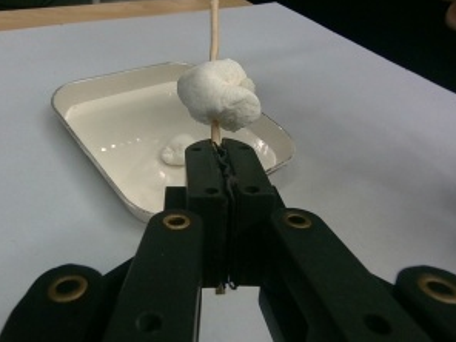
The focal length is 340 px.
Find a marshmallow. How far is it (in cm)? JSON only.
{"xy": [217, 96], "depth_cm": 11.5}
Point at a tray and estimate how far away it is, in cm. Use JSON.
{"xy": [122, 111], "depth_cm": 27.9}
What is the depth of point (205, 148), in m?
0.11
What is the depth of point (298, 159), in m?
0.28
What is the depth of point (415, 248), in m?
0.23
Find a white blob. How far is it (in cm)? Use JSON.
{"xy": [171, 154], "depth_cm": 24.6}
